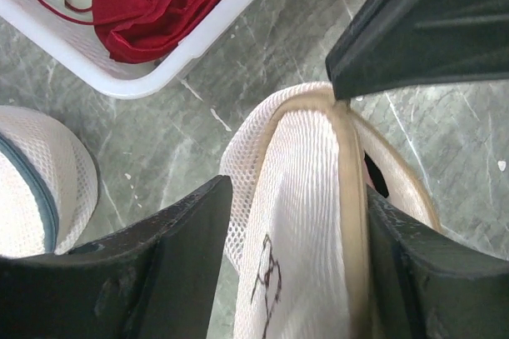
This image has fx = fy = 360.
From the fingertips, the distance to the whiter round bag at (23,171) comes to 0.192m.
